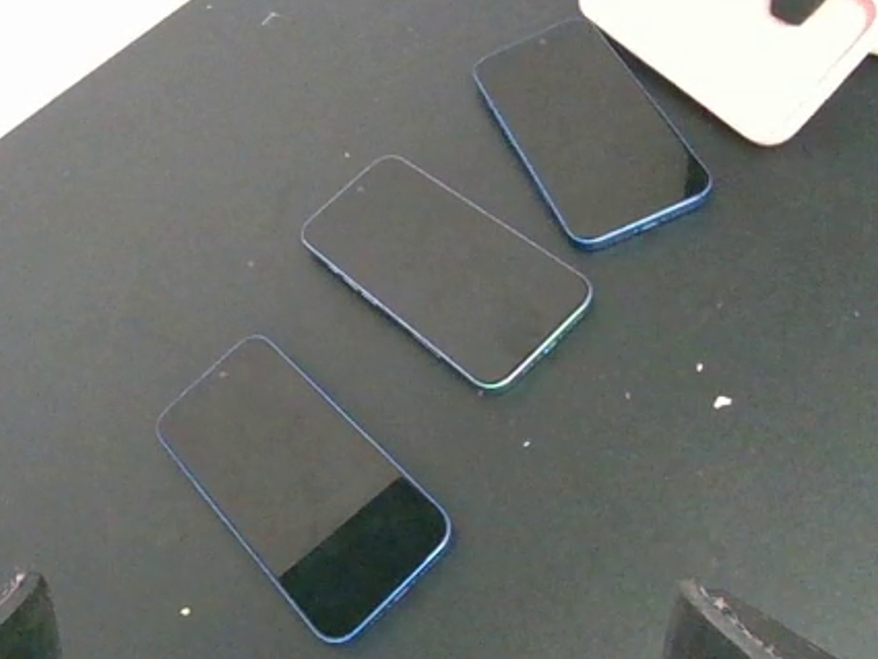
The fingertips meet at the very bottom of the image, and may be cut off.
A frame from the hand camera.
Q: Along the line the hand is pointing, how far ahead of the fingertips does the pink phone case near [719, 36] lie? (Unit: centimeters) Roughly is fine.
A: 36 centimeters
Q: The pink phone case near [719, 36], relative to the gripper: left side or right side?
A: right
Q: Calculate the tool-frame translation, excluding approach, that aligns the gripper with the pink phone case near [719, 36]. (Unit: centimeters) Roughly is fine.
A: 17 centimeters right, 4 centimeters up
